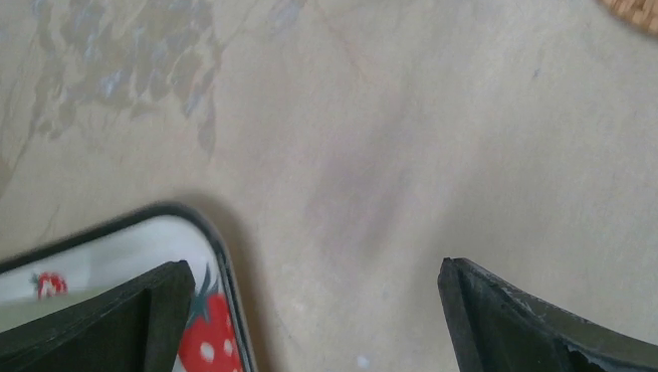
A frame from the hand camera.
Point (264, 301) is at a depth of 23.0 centimeters.
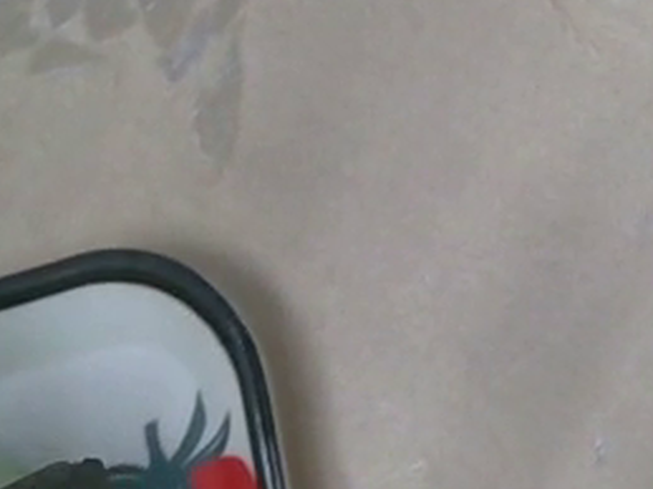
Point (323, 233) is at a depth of 28.1 centimeters.
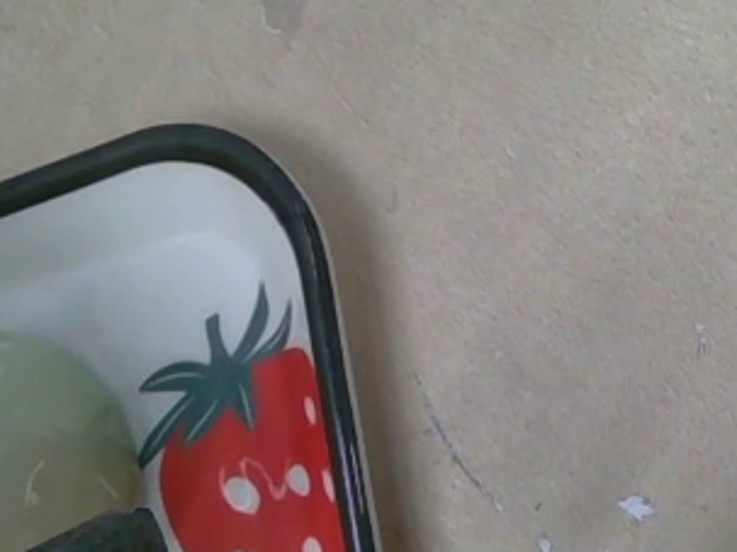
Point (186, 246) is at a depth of 25.8 centimeters.
